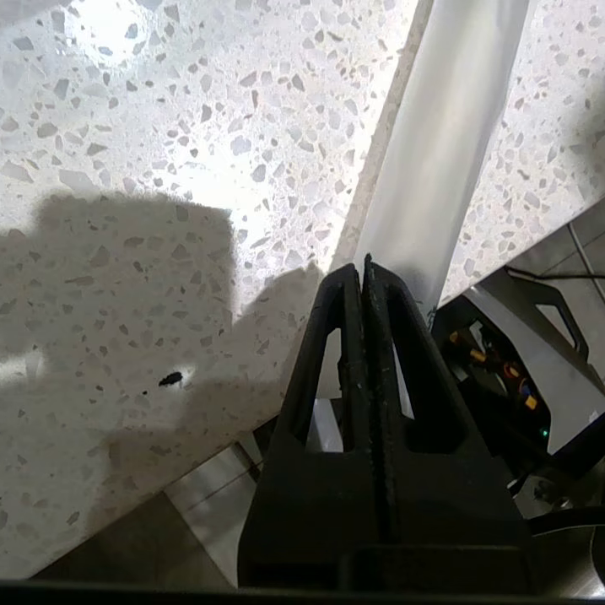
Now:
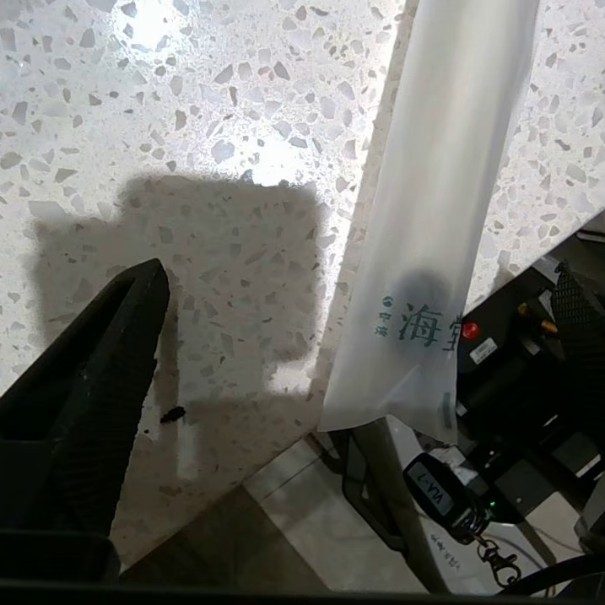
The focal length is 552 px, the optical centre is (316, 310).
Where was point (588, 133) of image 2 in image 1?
[544, 168]
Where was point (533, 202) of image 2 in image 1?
[496, 220]
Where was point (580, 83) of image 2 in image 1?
[540, 125]
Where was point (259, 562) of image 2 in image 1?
[177, 575]
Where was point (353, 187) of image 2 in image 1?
[349, 191]
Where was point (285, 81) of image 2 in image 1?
[300, 92]
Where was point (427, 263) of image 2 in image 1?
[412, 258]
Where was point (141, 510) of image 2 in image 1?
[132, 467]
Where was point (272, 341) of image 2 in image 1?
[267, 319]
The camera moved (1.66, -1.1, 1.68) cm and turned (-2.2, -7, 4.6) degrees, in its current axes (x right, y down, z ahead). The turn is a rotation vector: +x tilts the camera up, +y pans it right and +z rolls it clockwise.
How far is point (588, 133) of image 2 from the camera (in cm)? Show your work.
In image 1: (544, 168)
Lens distortion: small
Without the rotation = (544, 168) rotated by (2.2, 7, -4.6) degrees = (617, 114)
Shift in x = 617 − 588 = 29 px
Pixels from centre = 617 − 316 = 301 px
Depth = (focal length × move right − pixels from centre × move ahead) ÷ shift = (552 × 1.66 − 301 × 1.68) ÷ 29 = (916.32 − 505.68) ÷ 29 = 410.64 ÷ 29 = 14.2 cm
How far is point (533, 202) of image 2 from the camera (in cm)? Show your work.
In image 1: (496, 220)
Lens distortion: small
Without the rotation = (496, 220) rotated by (2.2, 7, -4.6) degrees = (566, 175)
Shift in x = 566 − 533 = 33 px
Pixels from centre = 566 − 316 = 250 px
Depth = (focal length × move right − pixels from centre × move ahead) ÷ shift = (552 × 1.66 − 250 × 1.68) ÷ 33 = (916.32 − 420) ÷ 33 = 496.32 ÷ 33 = 15.0 cm
